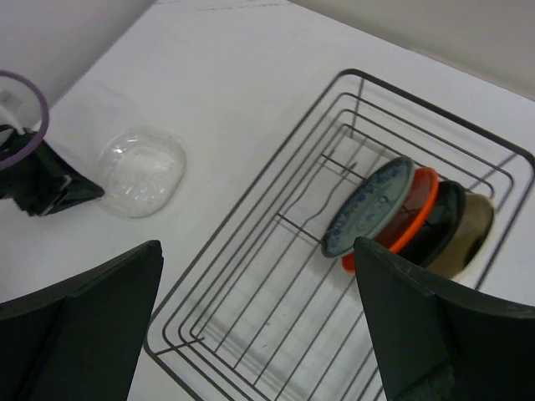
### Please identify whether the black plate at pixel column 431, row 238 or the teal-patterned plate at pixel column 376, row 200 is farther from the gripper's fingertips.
teal-patterned plate

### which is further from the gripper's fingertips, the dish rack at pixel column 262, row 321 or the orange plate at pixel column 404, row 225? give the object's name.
dish rack

